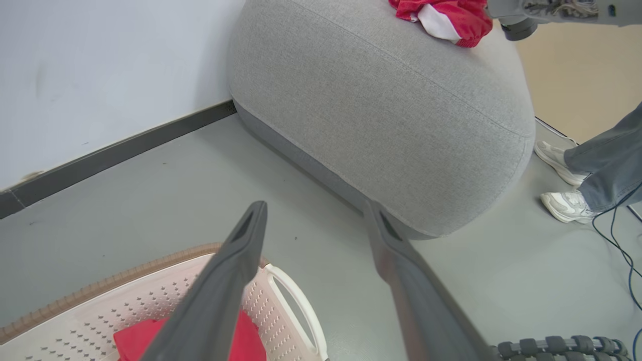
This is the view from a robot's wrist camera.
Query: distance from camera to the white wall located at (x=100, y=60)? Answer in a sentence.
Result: The white wall located at (x=100, y=60) lies at roughly 342 mm from the camera.
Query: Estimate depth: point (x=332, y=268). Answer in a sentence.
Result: The depth of point (x=332, y=268) is 464 mm.
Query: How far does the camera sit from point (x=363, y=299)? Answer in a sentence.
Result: Point (x=363, y=299) is at a depth of 445 mm.
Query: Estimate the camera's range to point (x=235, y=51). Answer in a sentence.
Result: From the lens, point (x=235, y=51) is about 462 mm away.
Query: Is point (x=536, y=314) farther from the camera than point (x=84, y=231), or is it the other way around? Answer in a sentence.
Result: Between point (x=536, y=314) and point (x=84, y=231), the object deeper in the scene is point (x=536, y=314).
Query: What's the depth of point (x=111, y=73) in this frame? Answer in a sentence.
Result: The depth at point (x=111, y=73) is 366 mm.
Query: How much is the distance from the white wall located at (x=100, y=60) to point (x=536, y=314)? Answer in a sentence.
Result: The direct distance between the white wall located at (x=100, y=60) and point (x=536, y=314) works out to 990 mm.
